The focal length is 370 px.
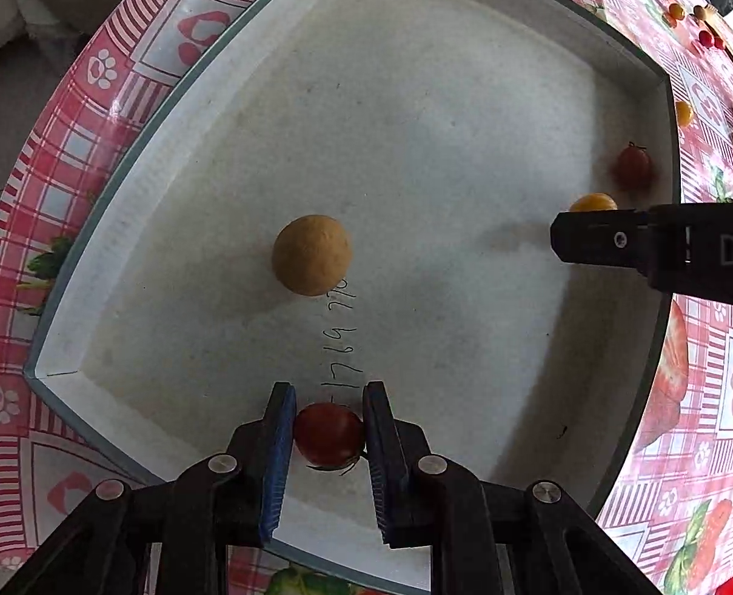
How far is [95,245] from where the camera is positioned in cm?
10.6

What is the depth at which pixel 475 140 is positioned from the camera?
6.04 inches

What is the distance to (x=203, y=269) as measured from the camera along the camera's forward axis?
13.4cm

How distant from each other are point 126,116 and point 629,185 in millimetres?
252

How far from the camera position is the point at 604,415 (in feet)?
0.426

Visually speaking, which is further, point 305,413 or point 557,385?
point 557,385

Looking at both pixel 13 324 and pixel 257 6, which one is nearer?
pixel 13 324

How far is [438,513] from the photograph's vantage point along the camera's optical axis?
6.7cm

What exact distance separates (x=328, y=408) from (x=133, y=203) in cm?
10.4

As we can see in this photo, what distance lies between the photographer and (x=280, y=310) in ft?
0.440

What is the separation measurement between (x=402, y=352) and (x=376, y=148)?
8.3cm

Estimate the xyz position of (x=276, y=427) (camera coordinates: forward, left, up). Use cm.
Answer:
(9.4, 2.4, -3.5)

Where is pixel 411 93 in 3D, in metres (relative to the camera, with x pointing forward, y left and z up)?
(0.154, -0.023, 0.094)

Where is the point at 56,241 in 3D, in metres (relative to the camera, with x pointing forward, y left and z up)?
(0.114, 0.127, 0.024)

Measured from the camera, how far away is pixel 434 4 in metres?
0.169

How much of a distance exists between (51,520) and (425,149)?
0.250 m

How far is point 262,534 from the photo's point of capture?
6.3cm

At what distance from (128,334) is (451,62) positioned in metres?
0.198

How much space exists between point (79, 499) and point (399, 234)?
7.34 inches

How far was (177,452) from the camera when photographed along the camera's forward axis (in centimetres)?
11.9

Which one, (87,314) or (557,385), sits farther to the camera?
(557,385)
